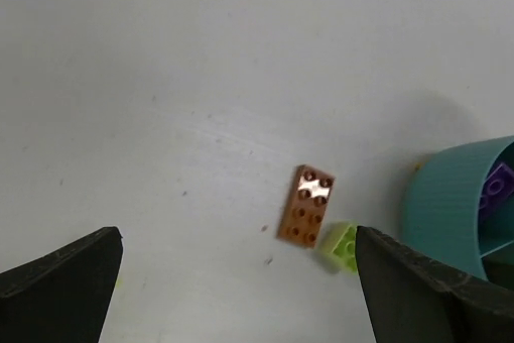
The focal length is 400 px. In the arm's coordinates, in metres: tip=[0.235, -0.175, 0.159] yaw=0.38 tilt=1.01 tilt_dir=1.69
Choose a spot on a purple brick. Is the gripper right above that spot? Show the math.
Purple brick: pixel (502, 184)
Going straight down, the gripper lands at: (163, 227)
Error right in the image ≈ 0.242 m
Error up in the image ≈ 0.032 m
Image right, in the arm's axes = (cos(yaw), sin(yaw)) = (cos(0.38), sin(0.38)) = (0.929, 0.371)
Image up, in the arm's axes = (-sin(yaw), cos(yaw)) = (-0.371, 0.929)
Move = error right × image right + error up × image up = 0.242 × (0.929, 0.371) + 0.032 × (-0.371, 0.929) = (0.213, 0.120) m
Target = tip + move = (0.235, -0.175) + (0.213, 0.120) = (0.448, -0.055) m
Distance to move = √(0.213² + 0.120²) = 0.244 m
Lined up (within 0.02 m)? 0.244 ≥ 0.02, so no
